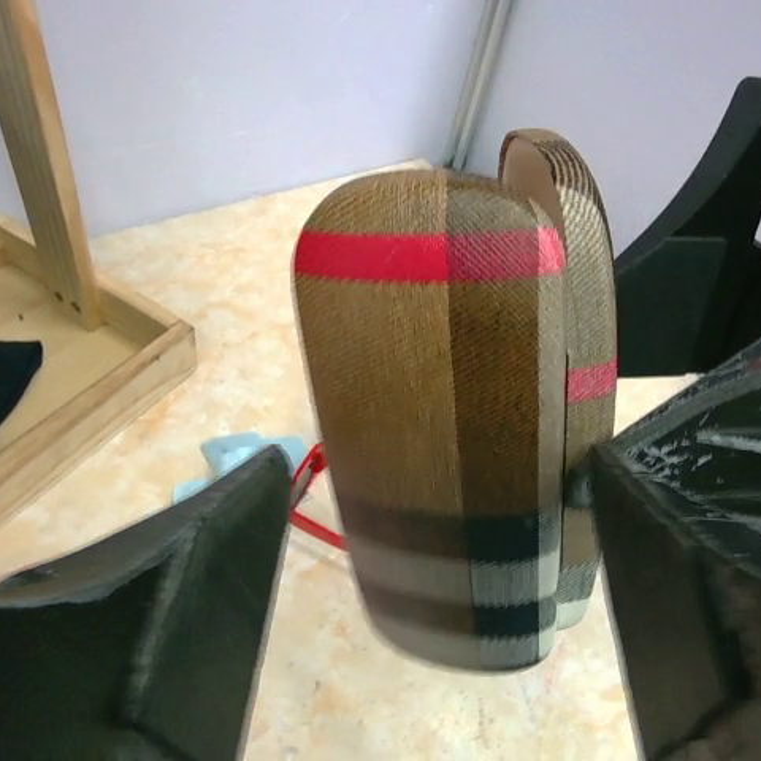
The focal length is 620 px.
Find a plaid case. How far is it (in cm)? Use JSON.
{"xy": [432, 270], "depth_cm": 12.0}
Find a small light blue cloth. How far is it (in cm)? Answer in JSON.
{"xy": [227, 452], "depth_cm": 50.5}
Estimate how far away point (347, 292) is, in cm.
12.3
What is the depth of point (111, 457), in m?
0.495
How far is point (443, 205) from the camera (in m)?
0.119
